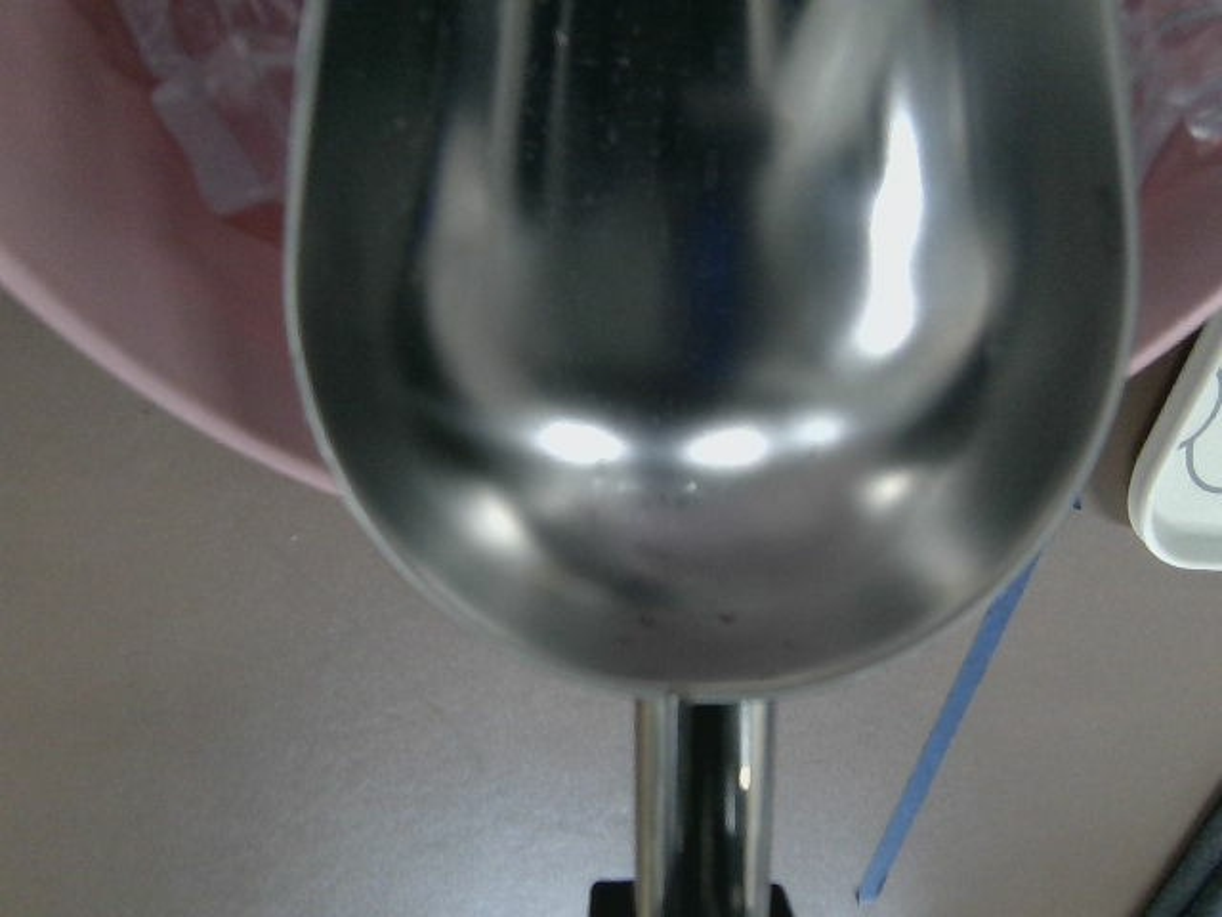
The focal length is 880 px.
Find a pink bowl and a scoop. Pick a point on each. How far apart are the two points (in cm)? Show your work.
Pink bowl: pixel (163, 287), depth ~ 11.3 cm
Scoop: pixel (711, 316), depth ~ 10.1 cm
Offset across the image ~ 6.9 cm
Depth offset = 11.3 - 10.1 = 1.2 cm
Straight-line distance = sqrt(offset across the image**2 + depth offset**2) = sqrt(6.9**2 + 1.2**2) = 7.0 cm
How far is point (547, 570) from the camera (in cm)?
9.9
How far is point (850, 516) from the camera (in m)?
0.103
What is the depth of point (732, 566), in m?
0.101
